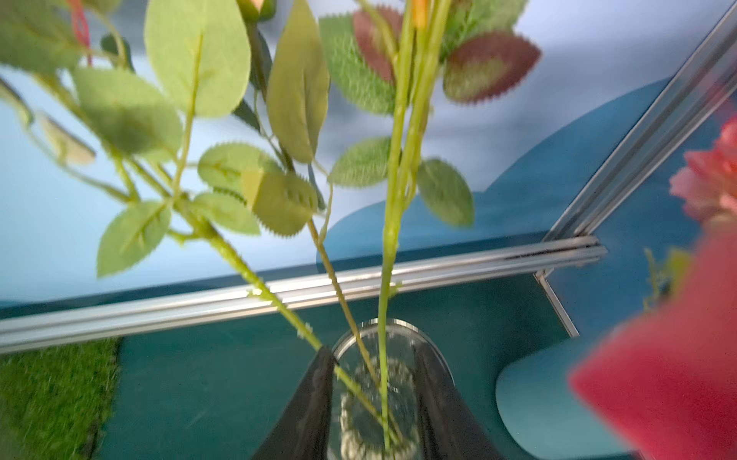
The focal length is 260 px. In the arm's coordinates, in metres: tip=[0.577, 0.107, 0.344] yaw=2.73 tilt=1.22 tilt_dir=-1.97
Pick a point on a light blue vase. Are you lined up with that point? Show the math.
Light blue vase: pixel (551, 424)
Going straight down, the gripper lands at: (376, 448)
Offset right in the picture ≈ 0.187 m
Offset up in the picture ≈ 0.014 m
Picture right, in the arm's axes = (cos(yaw), sin(yaw)) = (cos(2.73), sin(2.73)) = (-0.916, 0.400)
Picture up, in the arm's axes = (-sin(yaw), cos(yaw)) = (-0.400, -0.916)
Move = offset right × picture right + offset up × picture up = 0.187 × (-0.916, 0.400) + 0.014 × (-0.400, -0.916) = (-0.177, 0.062) m
Goal = tip + move = (0.577, 0.107) + (-0.177, 0.062) = (0.400, 0.169) m
Distance to move = √((-0.177)² + 0.062²) = 0.188 m
Lined up (within 0.02 m)? 0.188 ≥ 0.02, so no
